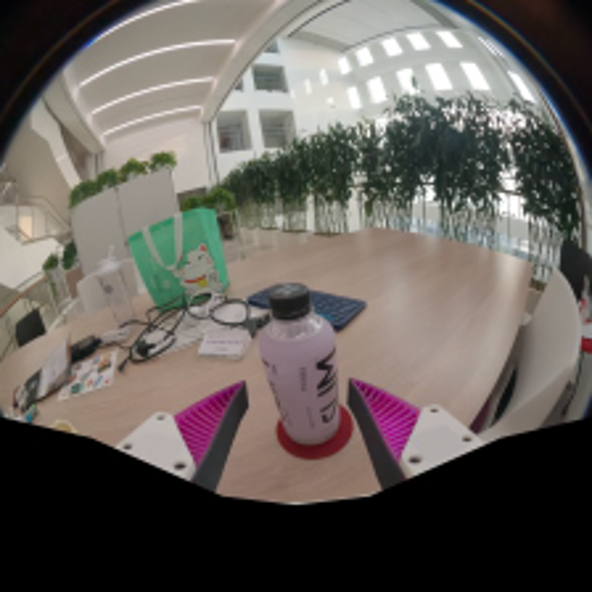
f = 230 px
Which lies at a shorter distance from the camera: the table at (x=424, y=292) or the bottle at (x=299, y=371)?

the bottle

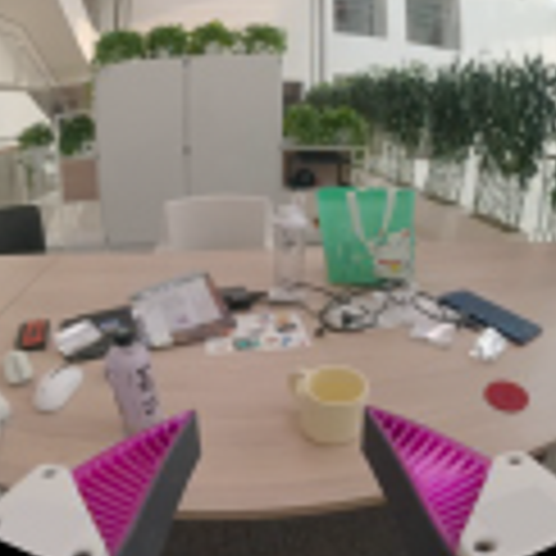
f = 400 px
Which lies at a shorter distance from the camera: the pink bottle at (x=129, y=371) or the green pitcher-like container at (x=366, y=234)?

the pink bottle

